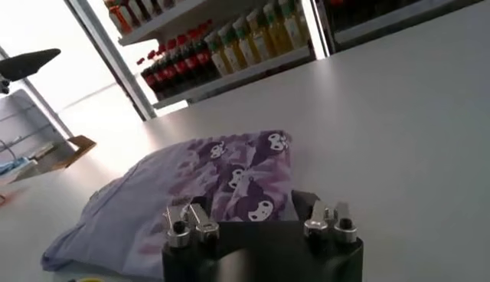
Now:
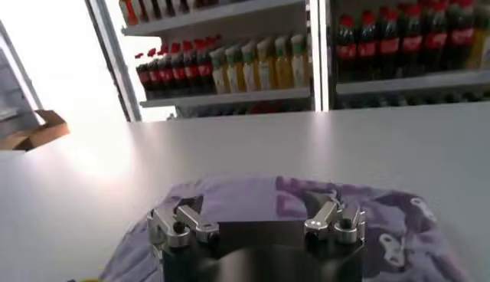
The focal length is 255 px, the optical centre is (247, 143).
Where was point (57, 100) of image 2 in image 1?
[81, 125]
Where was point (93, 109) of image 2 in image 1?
[115, 125]
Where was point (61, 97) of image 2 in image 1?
[85, 122]
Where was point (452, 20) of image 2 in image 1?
out of view
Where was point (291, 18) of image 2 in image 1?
out of view
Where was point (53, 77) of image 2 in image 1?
[73, 105]
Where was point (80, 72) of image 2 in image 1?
[94, 94]
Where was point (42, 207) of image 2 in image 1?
[85, 206]
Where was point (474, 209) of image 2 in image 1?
out of view
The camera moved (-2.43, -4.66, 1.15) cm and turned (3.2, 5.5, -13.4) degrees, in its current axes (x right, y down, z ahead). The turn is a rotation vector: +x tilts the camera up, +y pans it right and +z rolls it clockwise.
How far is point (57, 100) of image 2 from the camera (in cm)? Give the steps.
Match in image 1: (81, 125)
Lens distortion: small
Corrected for the turn = (81, 125) rotated by (-3.2, -5.5, 13.4) degrees = (53, 95)
Shift in y = 95 - 100 = -5 px, too small to triangulate
Estimated depth ~ 238.2 cm
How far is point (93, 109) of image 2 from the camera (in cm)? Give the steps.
Match in image 1: (115, 125)
Lens distortion: small
Corrected for the turn = (115, 125) rotated by (-3.2, -5.5, 13.4) degrees = (90, 104)
Shift in y = 104 - 109 = -5 px, too small to triangulate
Estimated depth ~ 227.7 cm
